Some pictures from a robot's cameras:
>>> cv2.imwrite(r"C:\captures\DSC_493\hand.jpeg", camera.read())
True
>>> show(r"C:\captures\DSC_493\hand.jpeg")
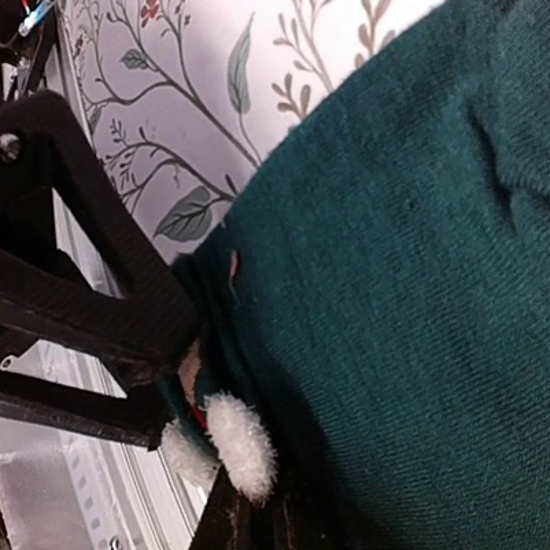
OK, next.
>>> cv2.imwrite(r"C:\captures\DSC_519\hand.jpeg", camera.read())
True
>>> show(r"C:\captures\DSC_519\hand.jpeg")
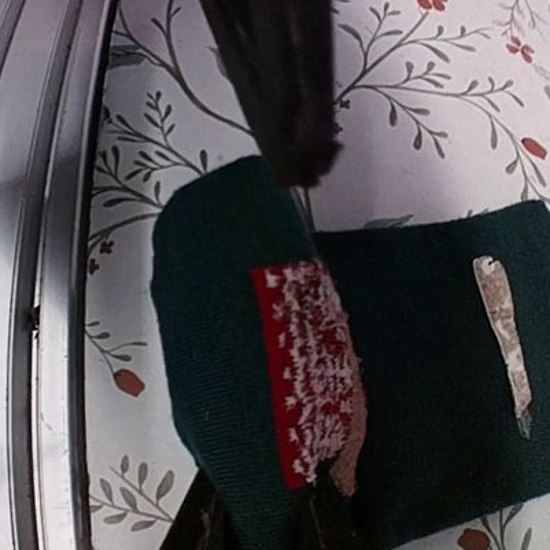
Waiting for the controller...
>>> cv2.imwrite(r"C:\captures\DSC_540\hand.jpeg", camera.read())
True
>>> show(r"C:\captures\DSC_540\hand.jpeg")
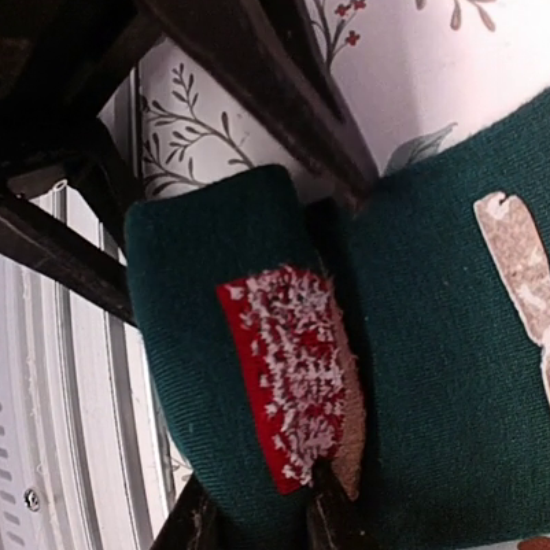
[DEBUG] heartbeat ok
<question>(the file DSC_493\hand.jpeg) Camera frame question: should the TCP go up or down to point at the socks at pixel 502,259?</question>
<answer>Up</answer>
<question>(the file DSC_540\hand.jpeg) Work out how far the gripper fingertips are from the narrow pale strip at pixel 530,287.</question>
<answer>68 millimetres</answer>
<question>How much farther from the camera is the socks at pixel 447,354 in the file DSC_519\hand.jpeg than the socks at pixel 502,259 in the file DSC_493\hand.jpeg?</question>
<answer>54 millimetres</answer>
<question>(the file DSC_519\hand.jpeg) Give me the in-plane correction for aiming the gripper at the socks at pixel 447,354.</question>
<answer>Right by 49 millimetres, then up by 12 millimetres</answer>
